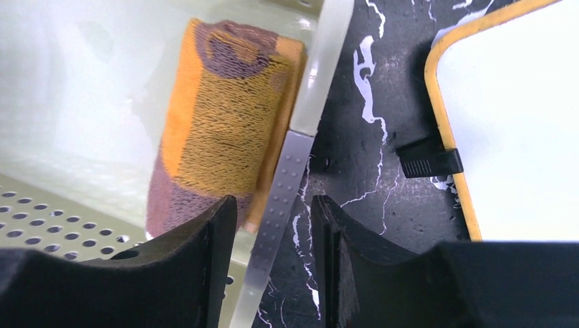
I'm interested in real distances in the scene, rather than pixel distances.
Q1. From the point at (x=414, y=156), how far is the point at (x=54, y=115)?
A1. approx. 27.6 centimeters

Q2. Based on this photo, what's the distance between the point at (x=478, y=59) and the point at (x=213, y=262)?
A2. approx. 14.3 centimeters

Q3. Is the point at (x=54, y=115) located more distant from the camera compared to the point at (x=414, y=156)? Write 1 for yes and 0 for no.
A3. 1

